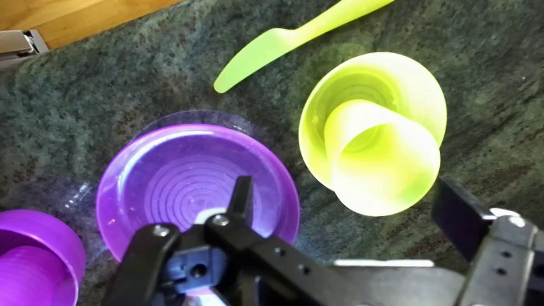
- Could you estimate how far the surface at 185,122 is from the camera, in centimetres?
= 30
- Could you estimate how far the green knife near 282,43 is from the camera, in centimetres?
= 28
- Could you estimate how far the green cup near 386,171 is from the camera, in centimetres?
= 29
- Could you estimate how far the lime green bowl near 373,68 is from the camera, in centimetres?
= 28
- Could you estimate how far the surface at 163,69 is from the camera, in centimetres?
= 28
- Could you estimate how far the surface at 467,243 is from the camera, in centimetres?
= 13
